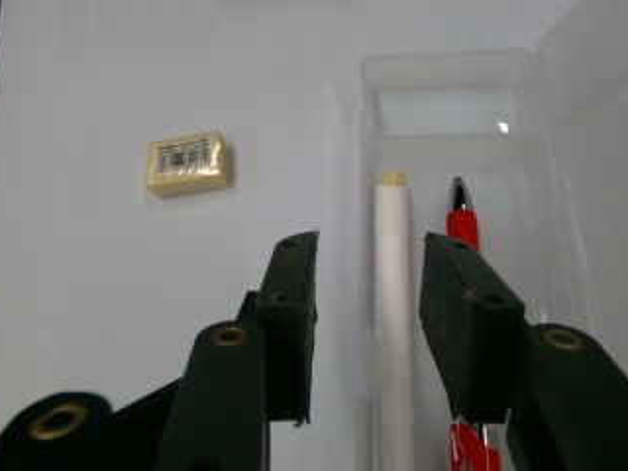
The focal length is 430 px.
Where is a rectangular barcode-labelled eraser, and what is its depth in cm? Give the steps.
Position in the image: (187, 169)
Edge pixels: (147, 170), (229, 158)
Span in pixels = sqrt((229 - 147)**2 + (170 - 158)**2) = 83 px
Actual span ~ 3.5 cm
Depth = focal length * actual span / span in pixels = 430 * 3.5 / 83 = 18.1 cm
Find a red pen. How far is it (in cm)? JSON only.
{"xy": [473, 436], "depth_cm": 13.3}
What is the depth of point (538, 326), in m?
0.07
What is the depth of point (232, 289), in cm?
17.1
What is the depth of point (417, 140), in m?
0.18
